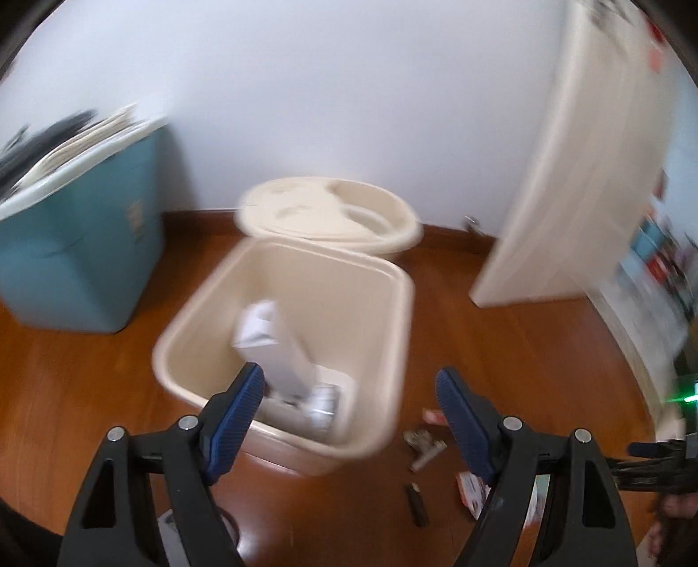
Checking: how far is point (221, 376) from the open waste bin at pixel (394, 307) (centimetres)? 22.8 centimeters.
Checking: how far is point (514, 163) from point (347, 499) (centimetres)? 97.0 centimeters.
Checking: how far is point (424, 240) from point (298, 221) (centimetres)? 50.7 centimeters.
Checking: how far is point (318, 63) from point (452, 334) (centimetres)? 73.0 centimeters.
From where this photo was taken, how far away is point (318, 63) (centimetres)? 48.1 centimeters.
